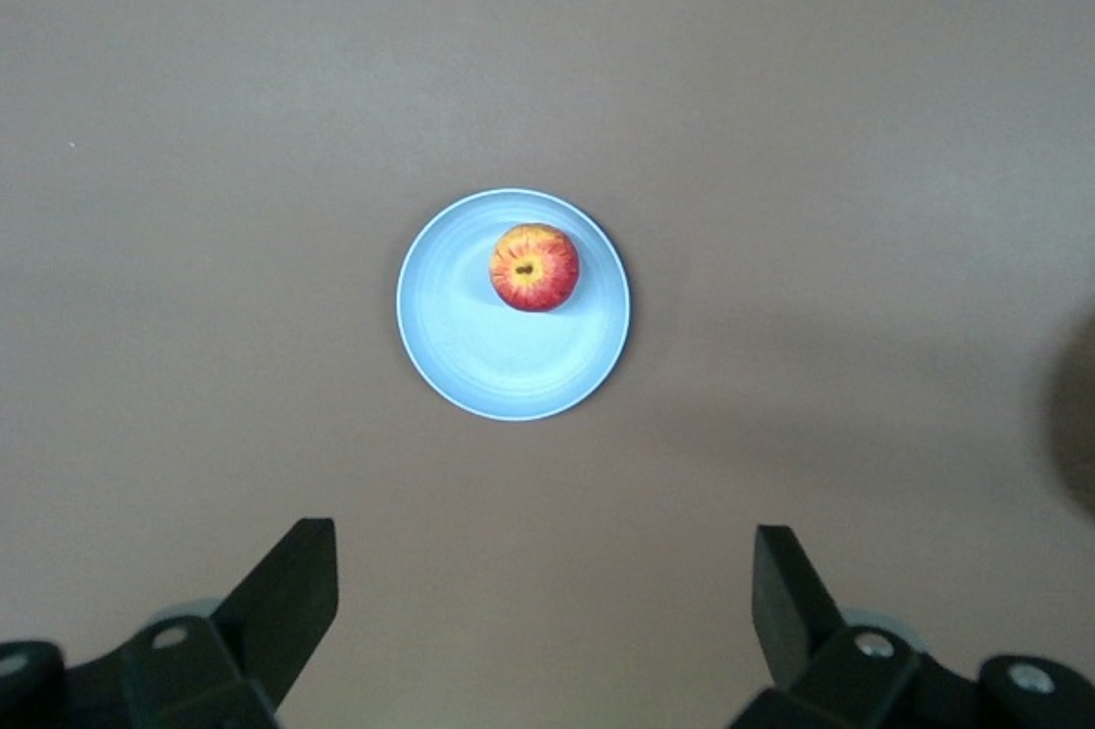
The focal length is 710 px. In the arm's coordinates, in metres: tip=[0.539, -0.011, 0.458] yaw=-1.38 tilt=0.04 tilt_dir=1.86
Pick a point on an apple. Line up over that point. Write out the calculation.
Apple: at (534, 271)
Spot straight below the gripper: (598, 322)
Offset right in the image ~ -0.049 m
Offset up in the image ~ 0.048 m
Image right, in the arm's axes = (cos(yaw), sin(yaw)) = (cos(-1.38), sin(-1.38)) = (0.190, -0.982)
Image up, in the arm's axes = (-sin(yaw), cos(yaw)) = (0.982, 0.190)
Move = offset right * image right + offset up * image up = -0.049 * (0.190, -0.982) + 0.048 * (0.982, 0.190) = (0.038, 0.057) m
Target = tip + move = (0.539, -0.011) + (0.038, 0.057) = (0.577, 0.046) m
Distance to move = sqrt(0.038**2 + 0.057**2) = 0.069 m
Lined up before the move (within 0.02 m)? 0.069 >= 0.02, so no
